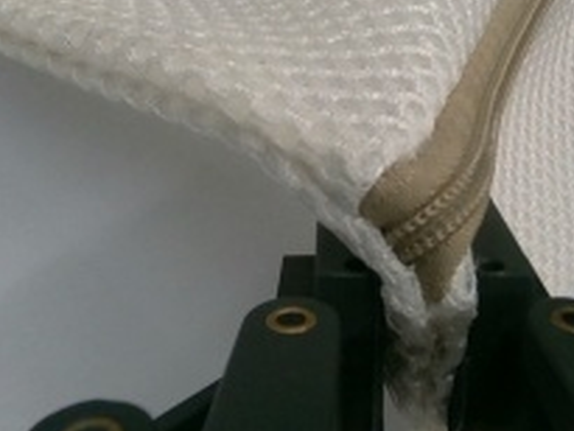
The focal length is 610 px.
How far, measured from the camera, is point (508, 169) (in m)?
0.130

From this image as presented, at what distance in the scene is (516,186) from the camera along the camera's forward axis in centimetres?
12.9

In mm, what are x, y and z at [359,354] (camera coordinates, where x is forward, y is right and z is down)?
(78, 9, 18)

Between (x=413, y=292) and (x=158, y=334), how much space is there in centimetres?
5.3

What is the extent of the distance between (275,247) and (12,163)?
52mm

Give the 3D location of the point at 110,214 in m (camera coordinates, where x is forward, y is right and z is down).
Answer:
(0.119, -0.033, 0.000)

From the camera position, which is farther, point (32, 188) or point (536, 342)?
point (32, 188)

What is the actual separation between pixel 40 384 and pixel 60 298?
0.015 metres

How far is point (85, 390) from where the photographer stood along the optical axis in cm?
10.3

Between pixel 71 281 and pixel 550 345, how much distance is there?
81 mm

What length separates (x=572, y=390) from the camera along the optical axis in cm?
5.5

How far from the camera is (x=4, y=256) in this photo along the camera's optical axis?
0.109 metres

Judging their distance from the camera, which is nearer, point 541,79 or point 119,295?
point 119,295

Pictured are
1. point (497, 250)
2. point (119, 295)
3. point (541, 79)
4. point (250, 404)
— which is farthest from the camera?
point (541, 79)

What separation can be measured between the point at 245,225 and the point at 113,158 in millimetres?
33

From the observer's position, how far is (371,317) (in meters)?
0.078

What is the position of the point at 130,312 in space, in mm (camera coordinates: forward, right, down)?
(112, -28, 17)

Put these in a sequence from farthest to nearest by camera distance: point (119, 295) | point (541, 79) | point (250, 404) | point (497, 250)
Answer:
1. point (541, 79)
2. point (119, 295)
3. point (497, 250)
4. point (250, 404)

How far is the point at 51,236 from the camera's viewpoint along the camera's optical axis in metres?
0.113

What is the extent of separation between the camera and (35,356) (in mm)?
103

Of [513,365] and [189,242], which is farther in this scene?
[189,242]

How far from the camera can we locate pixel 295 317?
71 millimetres
